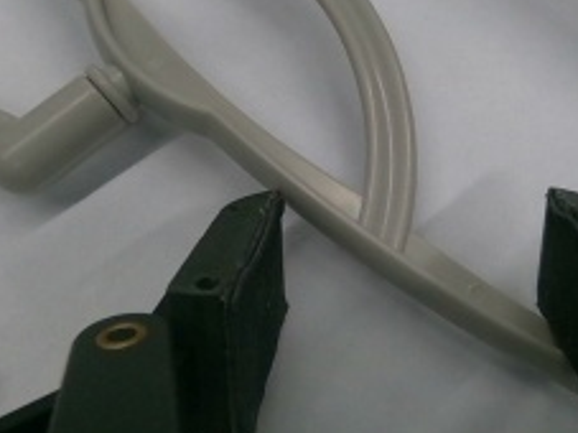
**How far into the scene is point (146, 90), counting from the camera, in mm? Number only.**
113

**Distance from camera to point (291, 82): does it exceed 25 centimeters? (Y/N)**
N

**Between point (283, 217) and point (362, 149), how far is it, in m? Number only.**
0.025

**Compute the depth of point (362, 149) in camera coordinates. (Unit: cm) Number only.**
12.0

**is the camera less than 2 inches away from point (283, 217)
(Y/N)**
N

